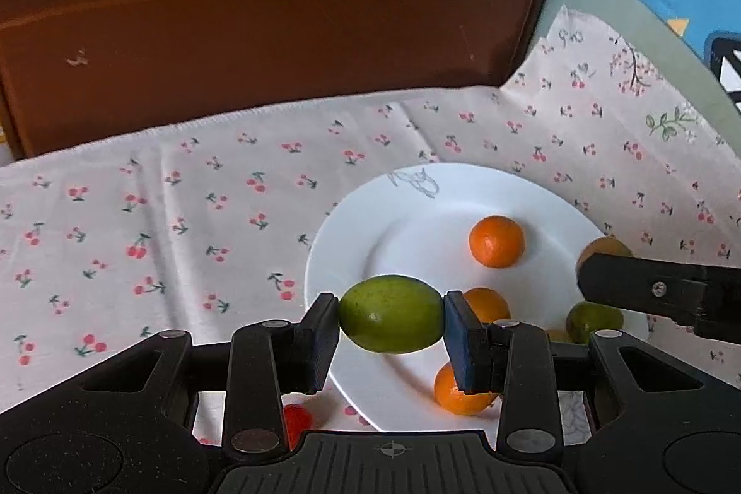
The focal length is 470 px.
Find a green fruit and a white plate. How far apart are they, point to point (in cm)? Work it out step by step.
Green fruit: pixel (388, 313), depth ≈ 14.4 cm
White plate: pixel (409, 222), depth ≈ 28.9 cm
Offset in the image plane ≈ 2.2 cm
Depth offset = 28.9 - 14.4 = 14.5 cm
Straight-line distance = √(offset in the image plane² + depth offset²) = √(2.2² + 14.5²) = 14.7 cm
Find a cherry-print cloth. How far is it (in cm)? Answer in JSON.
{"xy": [38, 267], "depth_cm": 21.4}
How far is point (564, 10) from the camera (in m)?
0.367
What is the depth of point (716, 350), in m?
0.255
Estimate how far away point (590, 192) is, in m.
0.356
